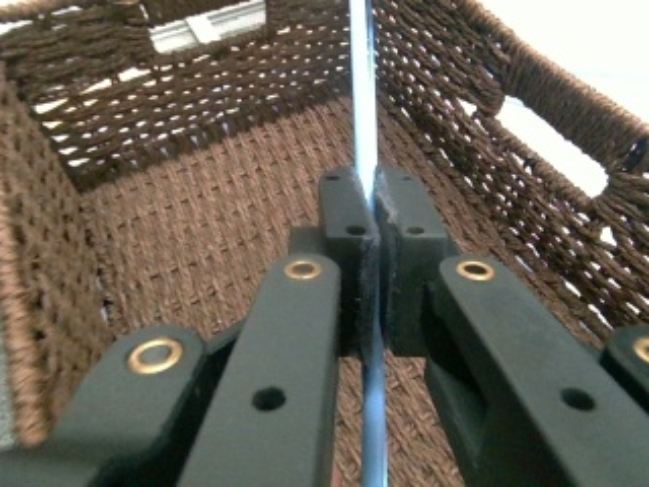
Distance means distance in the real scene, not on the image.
Euclidean point column 159, row 380–point column 394, row 439	18.7 cm
Euclidean point column 128, row 368–point column 94, row 193	28.4 cm
Euclidean point column 408, row 272–point column 86, row 212	27.7 cm
